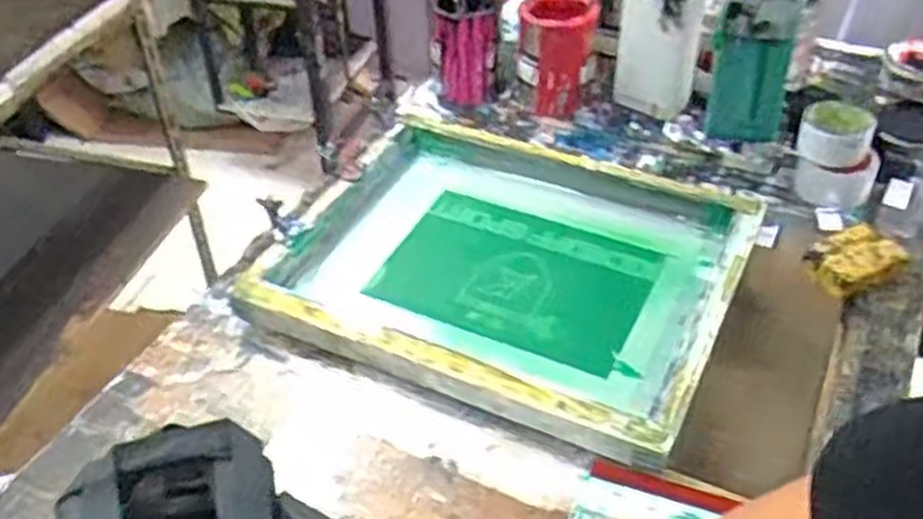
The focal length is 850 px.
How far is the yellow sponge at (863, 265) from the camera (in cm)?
96.7
